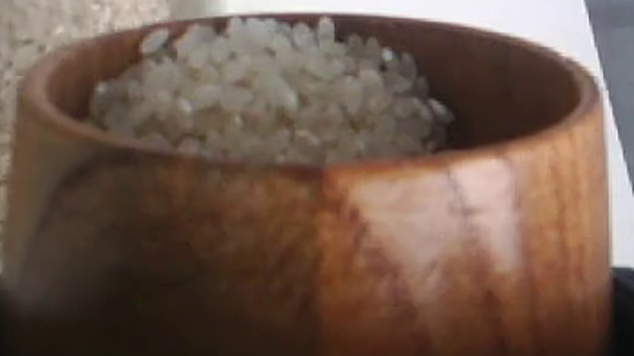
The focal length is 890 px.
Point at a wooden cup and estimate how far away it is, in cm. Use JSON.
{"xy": [311, 320], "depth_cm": 7.5}
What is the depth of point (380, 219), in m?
0.074
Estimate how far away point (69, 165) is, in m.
0.082
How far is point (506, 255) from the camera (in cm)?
8.0
